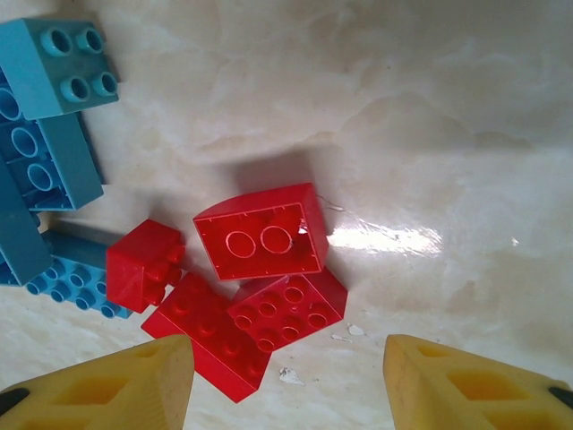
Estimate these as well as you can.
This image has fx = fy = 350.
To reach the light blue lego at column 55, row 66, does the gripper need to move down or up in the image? up
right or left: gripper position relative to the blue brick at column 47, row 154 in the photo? right
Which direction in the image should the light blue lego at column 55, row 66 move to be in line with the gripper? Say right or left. right
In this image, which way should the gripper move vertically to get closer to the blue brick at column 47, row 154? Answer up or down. up
